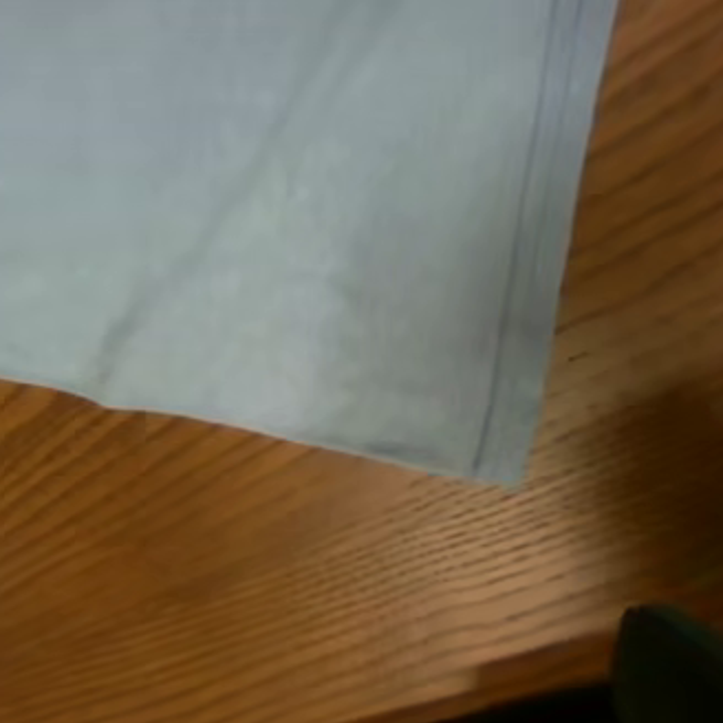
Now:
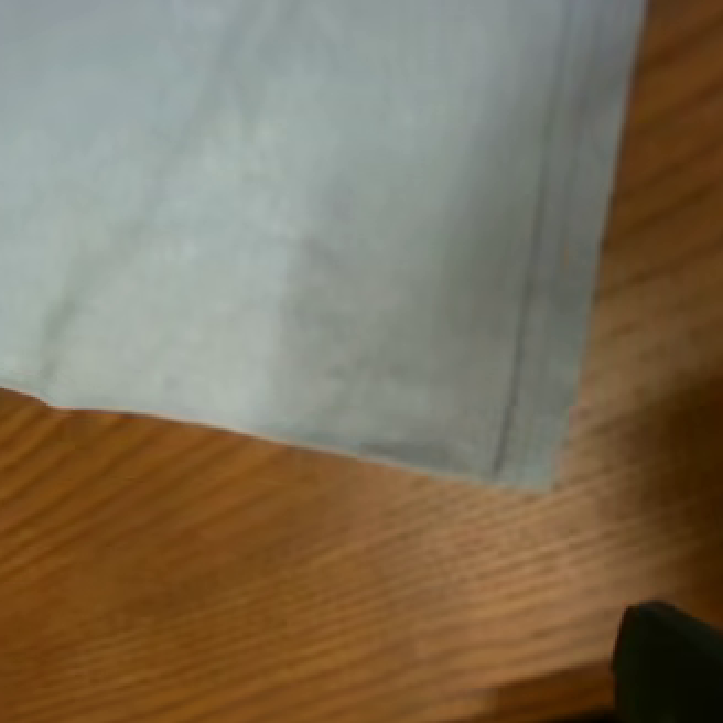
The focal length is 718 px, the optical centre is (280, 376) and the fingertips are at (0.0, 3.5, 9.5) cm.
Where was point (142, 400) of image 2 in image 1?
[184, 404]
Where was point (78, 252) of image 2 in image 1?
[138, 278]
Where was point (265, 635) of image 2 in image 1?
[277, 622]
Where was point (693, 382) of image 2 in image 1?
[633, 400]
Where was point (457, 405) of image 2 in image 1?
[446, 414]
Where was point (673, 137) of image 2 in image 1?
[613, 208]
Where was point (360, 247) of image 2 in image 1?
[372, 284]
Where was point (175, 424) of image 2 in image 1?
[211, 427]
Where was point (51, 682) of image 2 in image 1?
[81, 670]
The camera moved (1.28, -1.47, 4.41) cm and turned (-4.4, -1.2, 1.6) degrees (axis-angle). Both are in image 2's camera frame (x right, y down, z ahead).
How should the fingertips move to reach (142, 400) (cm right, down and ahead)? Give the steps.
Match in image 1: (184, 404)
Lens distortion: small
Corrected for the turn = (184, 404) rotated by (4.4, 1.2, -1.6) degrees = (199, 351)
Parallax in x = 199 - 142 = 57 px
Pixels from centre = 199 - 280 = -81 px
Depth = (focal length * move right - pixels from centre * move ahead) / parallax = (718 * 1.28 - (-81) * 4.41) / 57 = (919.04 - (-357.21)) / 57 = 1276.25 / 57 = 22.4 cm
Right of the camera = (x - centre x) * depth / focal length = (142 - 280) * 22.4 / 718 = -4.3 cm
Down from the camera = (y - centre y) * depth / focal length = (400 - 376) * 22.4 / 718 = 0.7 cm
From the fingertips = (right, down, depth) - fingertips = (-4.3, 0.7, 22.4) - (0.0, 3.5, 9.5) = (-4.3, -2.8, 12.9) cm
Between the fingers? no
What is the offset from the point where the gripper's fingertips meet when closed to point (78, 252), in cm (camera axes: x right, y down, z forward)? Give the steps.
Match in image 1: (138, 278)
Lens distortion: small
Corrected for the turn = (138, 278) rotated by (4.4, 1.2, -1.6) degrees = (148, 225)
Parallax in x = 148 - 78 = 70 px
Pixels from centre = 148 - 280 = -132 px
Depth = (focal length * move right - pixels from centre * move ahead) / parallax = (718 * 1.28 - (-132) * 4.41) / 70 = (919.04 - (-582.12)) / 70 = 1501.16 / 70 = 21.4 cm
Right of the camera = (x - centre x) * depth / focal length = (78 - 280) * 21.4 / 718 = -6.0 cm
Down from the camera = (y - centre y) * depth / focal length = (252 - 376) * 21.4 / 718 = -3.7 cm
From the fingertips = (right, down, depth) - fingertips = (-6.0, -3.7, 21.4) - (0.0, 3.5, 9.5) = (-6.0, -7.2, 11.9) cm
Between the fingers? no
